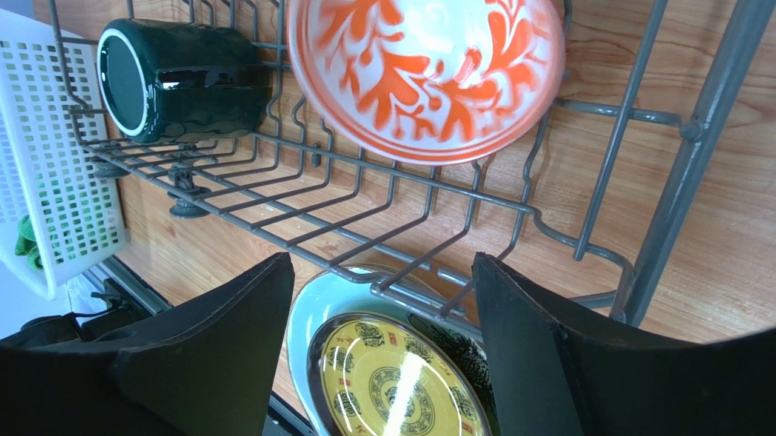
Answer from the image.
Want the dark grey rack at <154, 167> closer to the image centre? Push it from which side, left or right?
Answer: left
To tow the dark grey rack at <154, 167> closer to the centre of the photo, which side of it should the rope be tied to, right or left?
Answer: right
